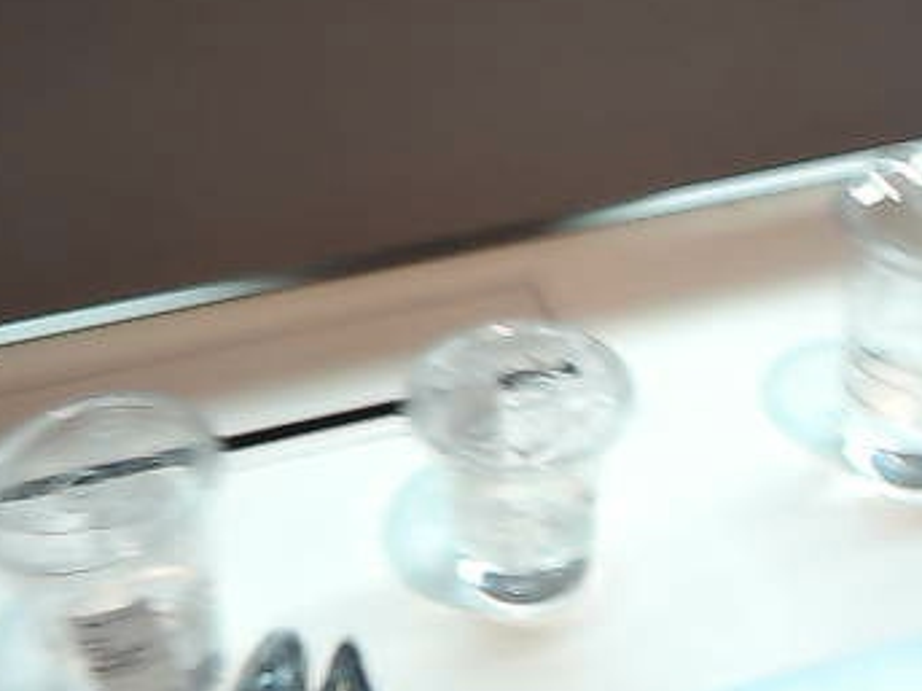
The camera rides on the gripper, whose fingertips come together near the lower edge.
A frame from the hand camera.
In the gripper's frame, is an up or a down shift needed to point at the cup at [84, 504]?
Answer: Shift down.
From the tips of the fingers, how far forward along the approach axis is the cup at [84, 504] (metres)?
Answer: About 0.279m along the axis.
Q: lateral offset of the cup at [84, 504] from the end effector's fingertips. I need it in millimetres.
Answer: From here, 124mm to the left.
